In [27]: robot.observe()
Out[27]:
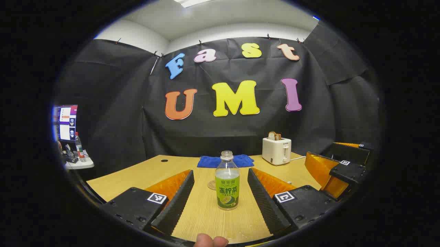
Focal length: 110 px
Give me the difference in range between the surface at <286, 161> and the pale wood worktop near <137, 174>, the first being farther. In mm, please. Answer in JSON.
{"result_mm": 108}
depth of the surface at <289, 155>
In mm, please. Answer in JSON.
{"result_mm": 471}
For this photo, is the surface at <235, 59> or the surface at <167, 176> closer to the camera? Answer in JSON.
{"result": "surface at <167, 176>"}
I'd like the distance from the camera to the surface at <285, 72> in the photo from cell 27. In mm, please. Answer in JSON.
{"result_mm": 667}
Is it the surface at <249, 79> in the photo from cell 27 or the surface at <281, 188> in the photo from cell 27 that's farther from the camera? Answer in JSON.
{"result": "surface at <249, 79> in the photo from cell 27"}
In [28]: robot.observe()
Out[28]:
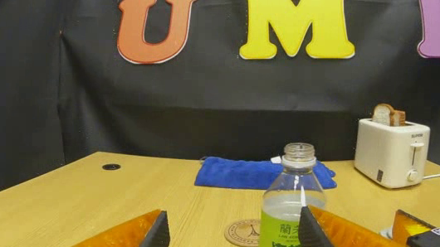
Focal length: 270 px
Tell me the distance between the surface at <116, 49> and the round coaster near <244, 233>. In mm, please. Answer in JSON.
{"result_mm": 713}
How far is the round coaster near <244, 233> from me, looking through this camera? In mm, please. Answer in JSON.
{"result_mm": 364}
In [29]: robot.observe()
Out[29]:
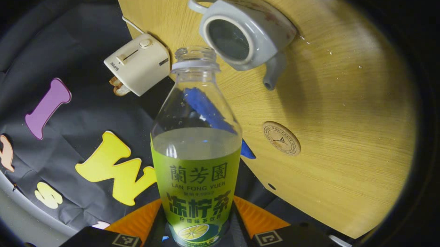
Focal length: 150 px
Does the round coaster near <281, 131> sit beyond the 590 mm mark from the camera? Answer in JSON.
{"result": false}
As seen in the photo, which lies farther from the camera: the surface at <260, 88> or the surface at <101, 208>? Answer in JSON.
{"result": "surface at <101, 208>"}
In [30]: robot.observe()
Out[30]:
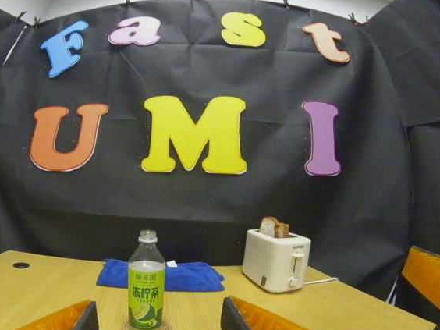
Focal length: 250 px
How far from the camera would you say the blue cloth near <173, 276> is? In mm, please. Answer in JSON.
{"result_mm": 553}
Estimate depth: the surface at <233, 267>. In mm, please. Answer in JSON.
{"result_mm": 704}
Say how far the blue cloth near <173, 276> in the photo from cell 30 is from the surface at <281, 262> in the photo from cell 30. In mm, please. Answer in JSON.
{"result_mm": 273}
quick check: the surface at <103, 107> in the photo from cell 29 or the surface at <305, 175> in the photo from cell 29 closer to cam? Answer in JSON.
{"result": "surface at <305, 175> in the photo from cell 29"}
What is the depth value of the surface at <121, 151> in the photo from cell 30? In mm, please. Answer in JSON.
{"result_mm": 717}
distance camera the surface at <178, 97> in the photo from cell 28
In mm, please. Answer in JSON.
{"result_mm": 737}
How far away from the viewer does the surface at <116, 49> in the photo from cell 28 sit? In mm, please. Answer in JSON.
{"result_mm": 768}
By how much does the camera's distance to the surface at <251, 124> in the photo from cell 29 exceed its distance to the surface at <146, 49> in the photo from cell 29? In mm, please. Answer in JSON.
{"result_mm": 138}
